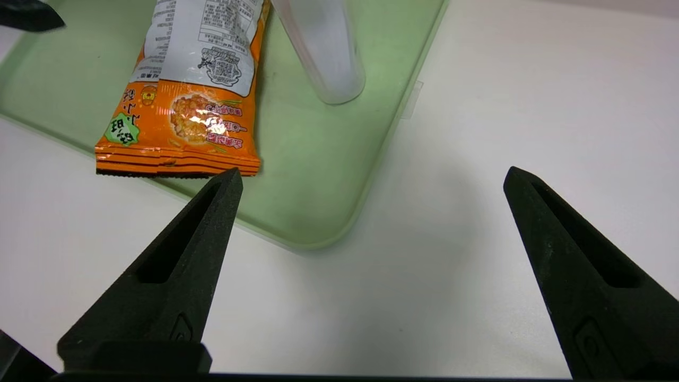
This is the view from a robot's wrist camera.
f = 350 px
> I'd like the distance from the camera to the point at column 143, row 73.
22.6 cm
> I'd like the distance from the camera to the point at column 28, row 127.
30.2 cm
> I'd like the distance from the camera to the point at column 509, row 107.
22.4 cm
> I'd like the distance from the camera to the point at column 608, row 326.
6.6 cm
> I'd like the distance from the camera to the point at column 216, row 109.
22.2 cm
